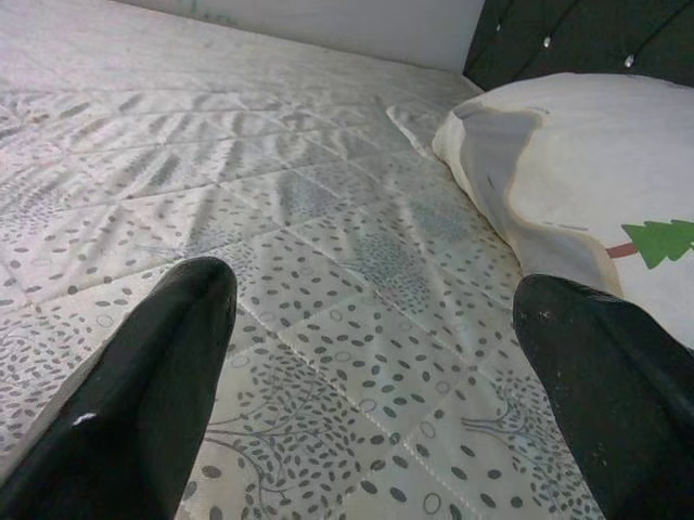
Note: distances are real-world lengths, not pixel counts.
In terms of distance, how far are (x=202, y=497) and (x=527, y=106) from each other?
46.9 centimetres

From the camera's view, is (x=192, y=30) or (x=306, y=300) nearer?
(x=306, y=300)

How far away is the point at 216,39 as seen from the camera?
1053mm

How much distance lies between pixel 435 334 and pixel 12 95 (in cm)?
57.0

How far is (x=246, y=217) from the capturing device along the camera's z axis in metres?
0.40

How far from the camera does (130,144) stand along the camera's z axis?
0.48 metres

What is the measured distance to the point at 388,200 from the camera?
509 mm

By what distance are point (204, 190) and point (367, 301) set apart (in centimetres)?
20.6

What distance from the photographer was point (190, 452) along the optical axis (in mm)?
77

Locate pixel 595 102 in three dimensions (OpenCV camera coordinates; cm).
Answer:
(22.8, -14.8, 41.1)

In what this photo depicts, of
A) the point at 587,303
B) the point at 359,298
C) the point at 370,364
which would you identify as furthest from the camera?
the point at 359,298

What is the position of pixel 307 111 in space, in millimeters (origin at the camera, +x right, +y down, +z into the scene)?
(-74, -248, 730)

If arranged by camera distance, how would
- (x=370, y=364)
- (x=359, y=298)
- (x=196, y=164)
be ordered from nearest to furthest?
1. (x=370, y=364)
2. (x=359, y=298)
3. (x=196, y=164)

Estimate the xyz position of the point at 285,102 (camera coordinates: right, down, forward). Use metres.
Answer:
(-0.112, -0.268, 0.743)

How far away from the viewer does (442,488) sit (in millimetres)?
226

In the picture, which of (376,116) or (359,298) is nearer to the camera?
(359,298)

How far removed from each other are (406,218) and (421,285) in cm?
12.1

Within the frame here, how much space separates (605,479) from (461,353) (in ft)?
0.83

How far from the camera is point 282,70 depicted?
3.039 feet

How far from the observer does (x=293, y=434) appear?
23.1 cm

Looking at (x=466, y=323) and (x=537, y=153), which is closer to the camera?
(x=466, y=323)

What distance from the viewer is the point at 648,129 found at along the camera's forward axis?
0.35 m

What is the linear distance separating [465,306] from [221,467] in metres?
0.23
